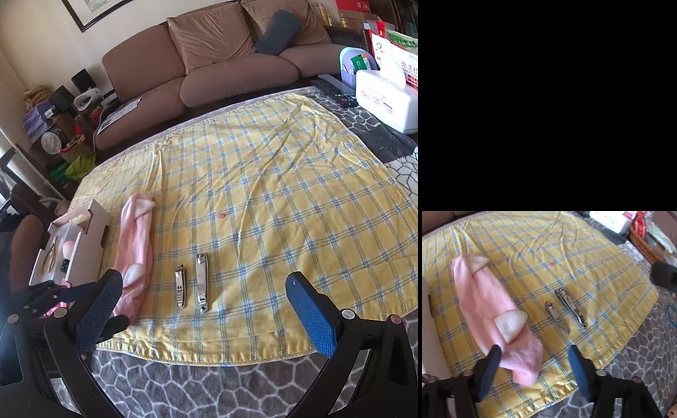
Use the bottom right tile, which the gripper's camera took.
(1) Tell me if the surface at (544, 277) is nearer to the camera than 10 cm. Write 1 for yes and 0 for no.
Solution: 0
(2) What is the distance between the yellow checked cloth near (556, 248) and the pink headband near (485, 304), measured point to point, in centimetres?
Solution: 19.8
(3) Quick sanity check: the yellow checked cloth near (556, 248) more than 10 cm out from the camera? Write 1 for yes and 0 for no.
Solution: 1
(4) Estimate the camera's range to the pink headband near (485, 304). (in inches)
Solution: 6.0
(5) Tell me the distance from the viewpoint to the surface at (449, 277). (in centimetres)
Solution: 17.2
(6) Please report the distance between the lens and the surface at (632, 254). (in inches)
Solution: 14.0
